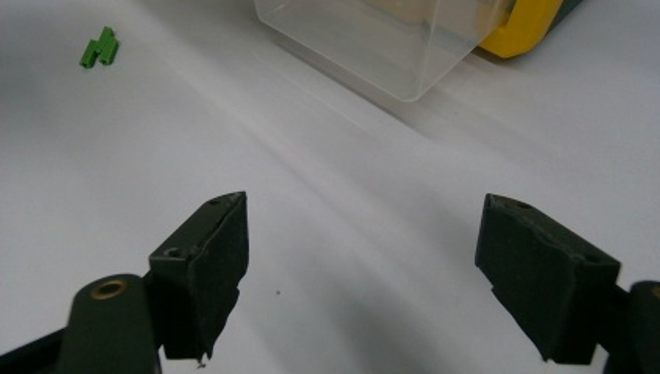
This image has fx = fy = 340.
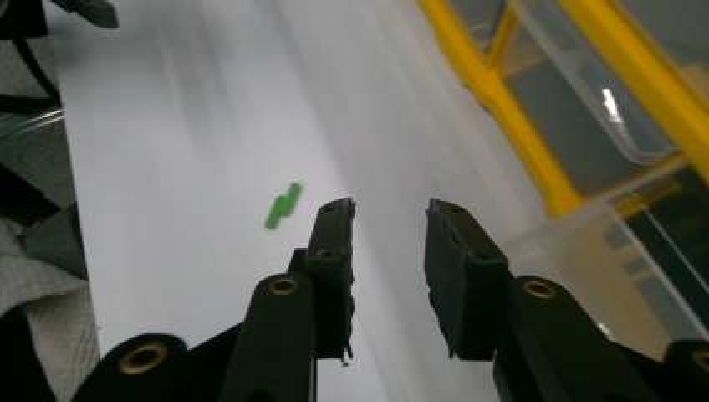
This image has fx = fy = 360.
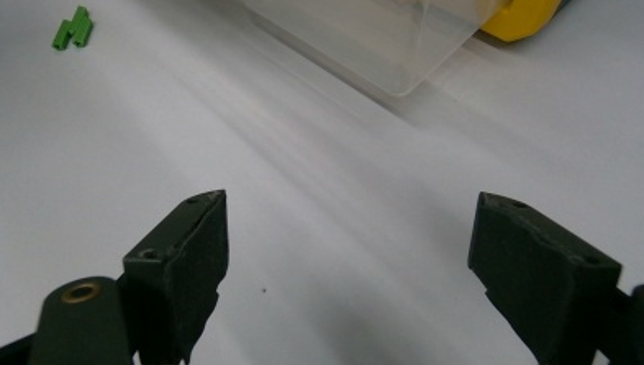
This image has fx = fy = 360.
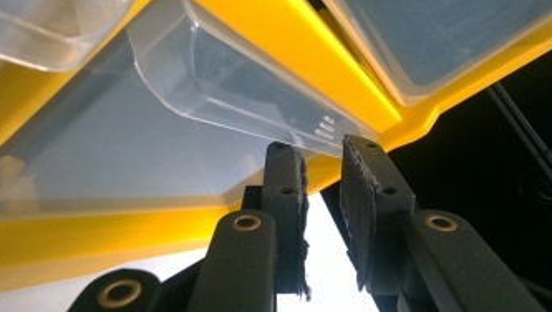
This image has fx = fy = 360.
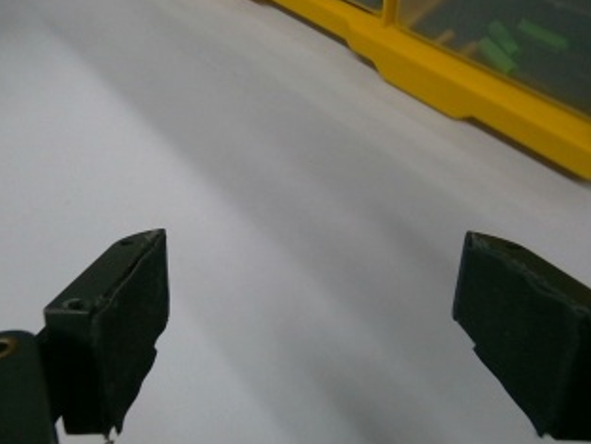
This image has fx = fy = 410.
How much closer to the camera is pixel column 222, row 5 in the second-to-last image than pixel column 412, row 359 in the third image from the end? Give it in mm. 78 millimeters
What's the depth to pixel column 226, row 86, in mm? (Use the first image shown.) roughly 212 millimeters
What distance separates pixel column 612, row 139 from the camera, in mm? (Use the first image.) roughly 173 millimeters
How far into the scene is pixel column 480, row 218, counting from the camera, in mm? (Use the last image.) roughly 189 millimeters
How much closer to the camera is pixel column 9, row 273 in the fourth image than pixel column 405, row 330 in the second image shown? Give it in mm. 132 millimeters
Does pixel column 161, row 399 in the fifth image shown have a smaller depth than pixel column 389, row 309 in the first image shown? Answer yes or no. no
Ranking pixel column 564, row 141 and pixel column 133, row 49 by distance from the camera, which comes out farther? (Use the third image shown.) pixel column 133, row 49
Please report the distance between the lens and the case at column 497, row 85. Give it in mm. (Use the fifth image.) roughly 200 millimeters
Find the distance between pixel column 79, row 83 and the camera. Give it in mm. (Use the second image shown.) roughly 321 millimeters
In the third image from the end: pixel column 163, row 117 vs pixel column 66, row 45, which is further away pixel column 66, row 45
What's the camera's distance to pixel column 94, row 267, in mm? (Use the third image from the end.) roughly 150 millimeters
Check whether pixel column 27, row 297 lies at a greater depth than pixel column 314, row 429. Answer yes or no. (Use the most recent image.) yes
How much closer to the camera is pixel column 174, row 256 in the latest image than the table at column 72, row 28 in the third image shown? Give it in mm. 35 millimeters
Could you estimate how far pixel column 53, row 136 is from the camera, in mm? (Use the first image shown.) roughly 203 millimeters
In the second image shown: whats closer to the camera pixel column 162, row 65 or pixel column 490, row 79 pixel column 490, row 79
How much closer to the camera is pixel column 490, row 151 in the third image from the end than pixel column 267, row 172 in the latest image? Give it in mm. 46 millimeters
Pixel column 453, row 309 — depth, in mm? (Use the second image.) roughly 80 millimeters
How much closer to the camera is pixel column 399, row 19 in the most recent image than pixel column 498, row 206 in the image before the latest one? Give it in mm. 778 millimeters
